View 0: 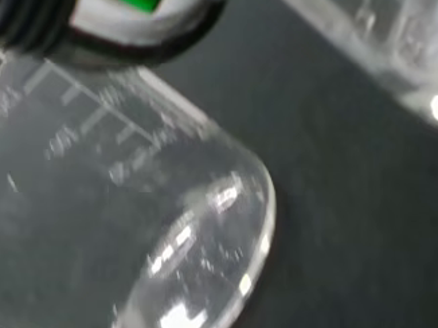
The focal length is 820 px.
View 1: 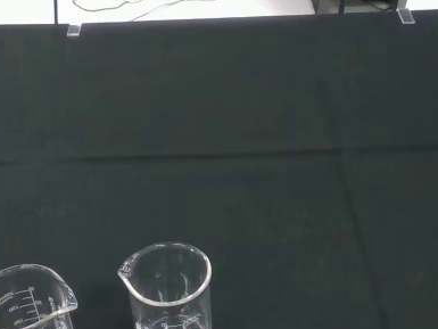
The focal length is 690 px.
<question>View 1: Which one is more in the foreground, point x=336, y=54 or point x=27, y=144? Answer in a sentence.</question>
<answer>Checking point x=336, y=54 against point x=27, y=144, the one with less depth is point x=27, y=144.</answer>
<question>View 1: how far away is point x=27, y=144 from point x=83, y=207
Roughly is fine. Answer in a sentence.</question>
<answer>Between point x=83, y=207 and point x=27, y=144, the distance is 14 cm.</answer>
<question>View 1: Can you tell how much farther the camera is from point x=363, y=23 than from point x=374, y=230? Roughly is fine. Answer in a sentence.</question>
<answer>Along the optical axis, point x=363, y=23 lies beyond point x=374, y=230 by 34 cm.</answer>
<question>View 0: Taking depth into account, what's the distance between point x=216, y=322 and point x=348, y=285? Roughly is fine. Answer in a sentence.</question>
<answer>As the crow flies, point x=216, y=322 to point x=348, y=285 is 3 cm.</answer>
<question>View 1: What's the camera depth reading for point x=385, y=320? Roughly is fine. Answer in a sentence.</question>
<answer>The distance from the camera to point x=385, y=320 comes out to 62 cm.</answer>
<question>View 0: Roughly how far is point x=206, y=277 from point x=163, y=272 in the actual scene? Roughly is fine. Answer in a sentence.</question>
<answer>A string stretched from point x=206, y=277 to point x=163, y=272 would measure 1 cm.</answer>
